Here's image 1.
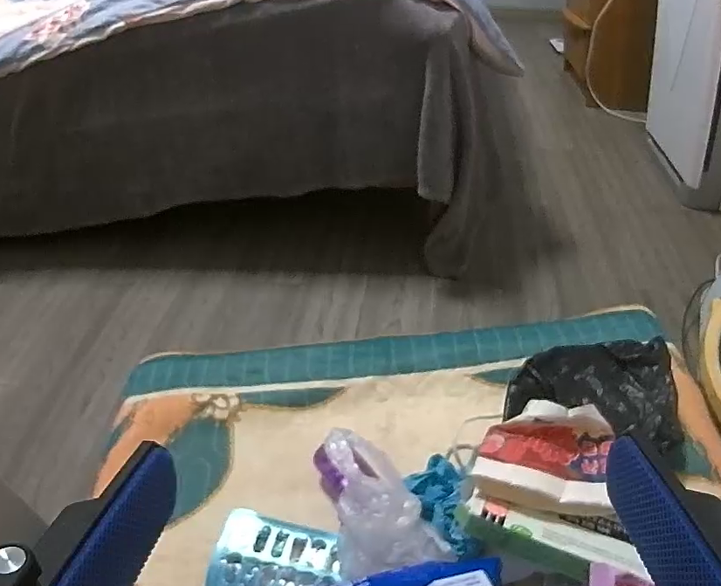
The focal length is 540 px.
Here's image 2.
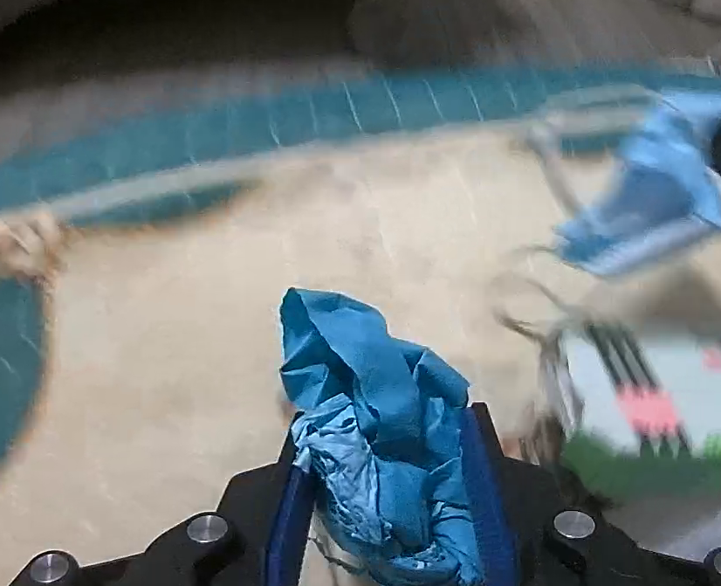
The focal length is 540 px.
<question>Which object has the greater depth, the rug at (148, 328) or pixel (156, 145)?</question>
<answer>pixel (156, 145)</answer>
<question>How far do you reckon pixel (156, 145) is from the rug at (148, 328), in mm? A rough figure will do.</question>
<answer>90</answer>
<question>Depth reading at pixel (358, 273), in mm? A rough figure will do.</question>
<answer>196</answer>
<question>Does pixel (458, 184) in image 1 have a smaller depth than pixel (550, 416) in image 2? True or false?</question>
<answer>false</answer>
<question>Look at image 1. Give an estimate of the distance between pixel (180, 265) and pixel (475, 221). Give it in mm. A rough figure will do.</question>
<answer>583</answer>
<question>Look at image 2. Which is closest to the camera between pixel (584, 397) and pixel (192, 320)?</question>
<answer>pixel (584, 397)</answer>
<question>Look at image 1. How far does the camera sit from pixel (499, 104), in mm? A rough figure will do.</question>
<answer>1617</answer>
